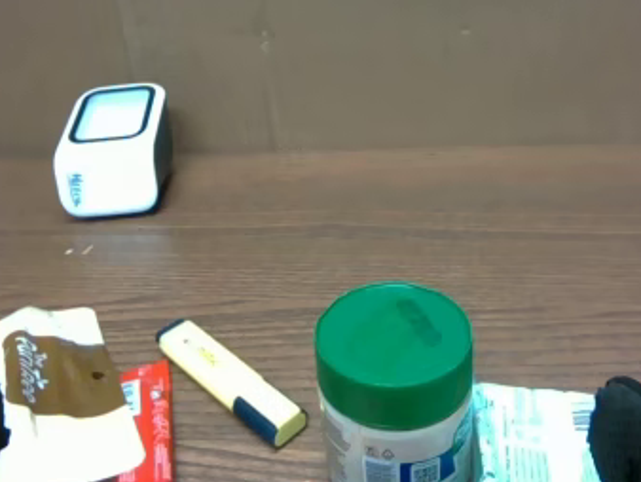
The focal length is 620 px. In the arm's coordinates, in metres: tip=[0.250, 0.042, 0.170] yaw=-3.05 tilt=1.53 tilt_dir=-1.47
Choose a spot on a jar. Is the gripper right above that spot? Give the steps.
Jar: pixel (391, 334)
Spot straight below the gripper: below the image
Gap right in the image ≈ 0.027 m
Gap up in the image ≈ 0.127 m
Image right, in the arm's axes = (cos(yaw), sin(yaw)) = (cos(-3.05), sin(-3.05)) = (-0.996, -0.091)
Image up, in the arm's axes = (-sin(yaw), cos(yaw)) = (0.091, -0.996)
Move = gap right × image right + gap up × image up = 0.027 × (-0.996, -0.091) + 0.127 × (0.091, -0.996) = (-0.015, -0.129) m
New position = tip + move = (0.250, 0.042) + (-0.015, -0.129) = (0.235, -0.087) m
Length of the move = √((-0.015)² + (-0.129)²) = 0.130 m
Lined up (within 0.02 m)? 0.130 ≥ 0.02, so no
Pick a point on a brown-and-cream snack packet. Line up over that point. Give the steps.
Brown-and-cream snack packet: pixel (42, 352)
Spot straight below the gripper: below the image
Gap right in the image ≈ -0.167 m
Gap up in the image ≈ 0.200 m
Image right, in the arm's axes = (cos(yaw), sin(yaw)) = (cos(-3.05), sin(-3.05)) = (-0.996, -0.091)
Image up, in the arm's axes = (-sin(yaw), cos(yaw)) = (0.091, -0.996)
Move = gap right × image right + gap up × image up = -0.167 × (-0.996, -0.091) + 0.200 × (0.091, -0.996) = (0.185, -0.184) m
New position = tip + move = (0.250, 0.042) + (0.185, -0.184) = (0.435, -0.142) m
Length of the move = √(0.185² + (-0.184)²) = 0.261 m
Already lined up (within 0.02 m)? 0.261 ≥ 0.02, so no
